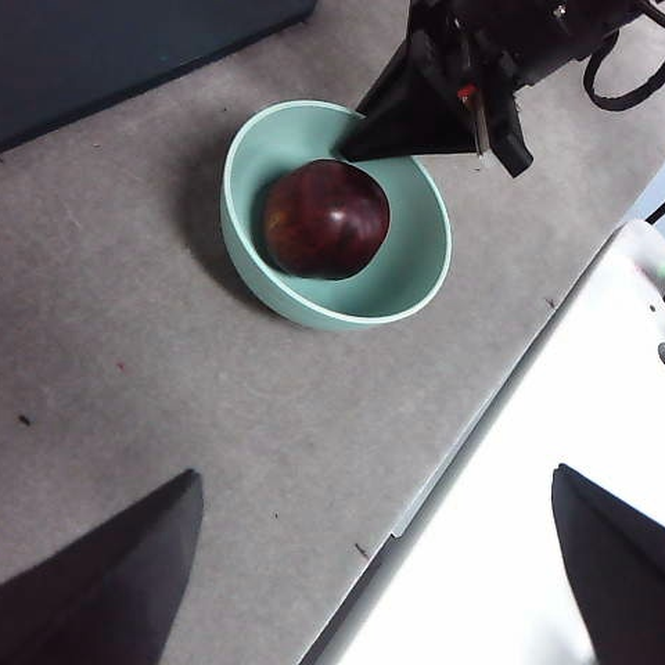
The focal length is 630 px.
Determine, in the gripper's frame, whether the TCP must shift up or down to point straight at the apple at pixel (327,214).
Up
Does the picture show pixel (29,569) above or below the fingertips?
Below
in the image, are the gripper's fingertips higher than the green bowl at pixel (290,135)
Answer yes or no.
No
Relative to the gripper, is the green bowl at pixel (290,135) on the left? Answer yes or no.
Yes
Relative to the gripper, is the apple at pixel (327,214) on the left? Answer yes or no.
Yes
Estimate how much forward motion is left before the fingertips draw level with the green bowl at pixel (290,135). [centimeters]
Roughly 23.8 centimeters
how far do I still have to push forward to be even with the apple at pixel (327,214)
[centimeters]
Roughly 18.8 centimeters
